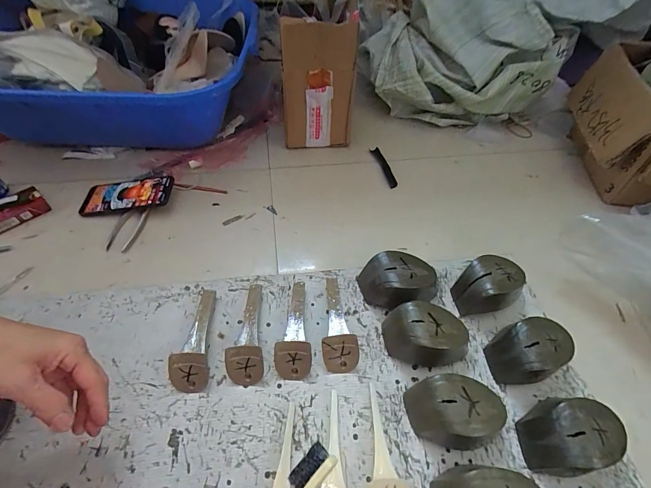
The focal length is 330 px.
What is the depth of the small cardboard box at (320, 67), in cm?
64.0
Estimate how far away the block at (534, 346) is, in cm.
43.8
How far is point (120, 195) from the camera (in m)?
0.598
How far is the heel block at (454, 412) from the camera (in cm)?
38.7
